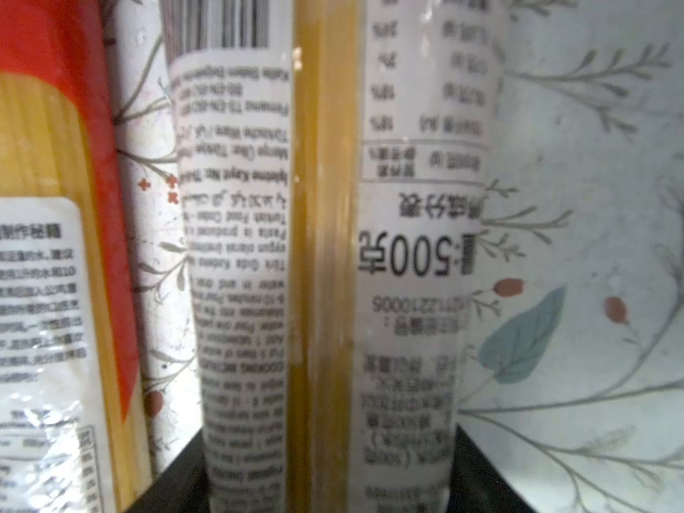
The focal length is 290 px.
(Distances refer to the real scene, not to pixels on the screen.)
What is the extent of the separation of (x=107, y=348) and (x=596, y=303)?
0.15m

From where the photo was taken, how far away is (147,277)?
0.10 metres

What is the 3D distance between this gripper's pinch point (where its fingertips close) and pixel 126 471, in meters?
0.07

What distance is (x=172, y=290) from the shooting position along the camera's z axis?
99mm

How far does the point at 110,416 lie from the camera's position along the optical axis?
0.297ft

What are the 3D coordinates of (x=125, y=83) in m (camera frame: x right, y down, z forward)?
(-0.070, -0.052, 0.089)

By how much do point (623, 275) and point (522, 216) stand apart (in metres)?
0.03

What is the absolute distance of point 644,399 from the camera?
9.1 cm

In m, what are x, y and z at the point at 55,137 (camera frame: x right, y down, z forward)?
(-0.079, -0.031, 0.076)

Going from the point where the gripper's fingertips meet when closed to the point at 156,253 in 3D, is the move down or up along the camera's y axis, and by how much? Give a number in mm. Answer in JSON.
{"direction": "up", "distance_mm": 49}

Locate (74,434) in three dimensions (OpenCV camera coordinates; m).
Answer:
(-0.081, 0.050, 0.085)

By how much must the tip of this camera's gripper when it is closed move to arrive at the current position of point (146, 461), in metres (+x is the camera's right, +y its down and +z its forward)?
(-0.067, 0.022, 0.009)

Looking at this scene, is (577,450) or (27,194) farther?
(577,450)

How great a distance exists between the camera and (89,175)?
81mm

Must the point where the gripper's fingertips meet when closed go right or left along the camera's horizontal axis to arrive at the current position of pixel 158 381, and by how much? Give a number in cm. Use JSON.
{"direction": "left", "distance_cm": 6.3}

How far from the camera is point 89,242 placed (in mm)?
82

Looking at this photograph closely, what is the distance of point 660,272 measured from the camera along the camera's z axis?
85 mm

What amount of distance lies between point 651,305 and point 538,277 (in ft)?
0.10

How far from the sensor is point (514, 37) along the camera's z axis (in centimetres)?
7.9

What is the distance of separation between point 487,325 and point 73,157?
130mm

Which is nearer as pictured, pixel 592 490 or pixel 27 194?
pixel 27 194

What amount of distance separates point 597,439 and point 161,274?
15.0 centimetres

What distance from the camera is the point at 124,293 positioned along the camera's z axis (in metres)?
0.09

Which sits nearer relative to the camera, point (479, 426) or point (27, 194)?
point (27, 194)

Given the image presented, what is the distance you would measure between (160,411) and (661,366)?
0.541 ft
